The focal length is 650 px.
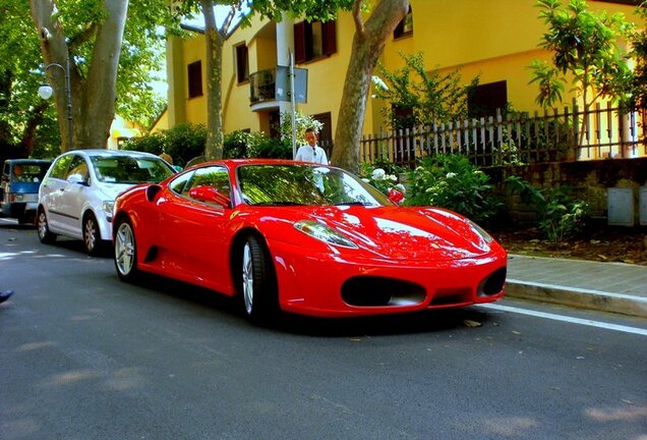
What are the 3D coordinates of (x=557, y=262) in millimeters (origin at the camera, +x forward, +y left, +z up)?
(7508, -2711, -488)

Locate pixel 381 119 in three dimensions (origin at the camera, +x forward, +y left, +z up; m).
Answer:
(19.83, -1.79, 3.06)

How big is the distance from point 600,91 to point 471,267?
651 cm

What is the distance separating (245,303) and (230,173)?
1296 millimetres

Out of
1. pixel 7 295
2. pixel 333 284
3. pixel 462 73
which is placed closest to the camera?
pixel 333 284

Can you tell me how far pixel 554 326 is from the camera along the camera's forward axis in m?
5.07

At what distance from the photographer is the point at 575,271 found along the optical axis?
6.87 metres

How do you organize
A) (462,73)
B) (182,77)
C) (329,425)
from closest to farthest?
(329,425) → (462,73) → (182,77)

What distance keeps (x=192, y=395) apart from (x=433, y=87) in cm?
1285

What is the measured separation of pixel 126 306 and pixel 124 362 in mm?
1882

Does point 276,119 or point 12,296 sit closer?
point 12,296

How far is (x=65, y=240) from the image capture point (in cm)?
1233

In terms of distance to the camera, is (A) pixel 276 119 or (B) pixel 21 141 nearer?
(A) pixel 276 119

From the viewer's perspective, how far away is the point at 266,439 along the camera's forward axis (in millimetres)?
2994

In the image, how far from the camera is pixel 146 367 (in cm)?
411

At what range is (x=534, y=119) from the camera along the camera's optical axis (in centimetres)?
997

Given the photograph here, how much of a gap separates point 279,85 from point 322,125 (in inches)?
418

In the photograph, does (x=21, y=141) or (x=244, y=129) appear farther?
(x=21, y=141)

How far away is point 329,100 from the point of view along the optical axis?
70.3 feet

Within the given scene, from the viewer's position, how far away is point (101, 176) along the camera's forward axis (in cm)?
1004

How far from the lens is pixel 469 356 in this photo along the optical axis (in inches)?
167

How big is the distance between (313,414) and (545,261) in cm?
510

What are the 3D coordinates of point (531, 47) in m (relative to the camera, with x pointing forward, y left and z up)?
(15.04, -4.82, 3.99)
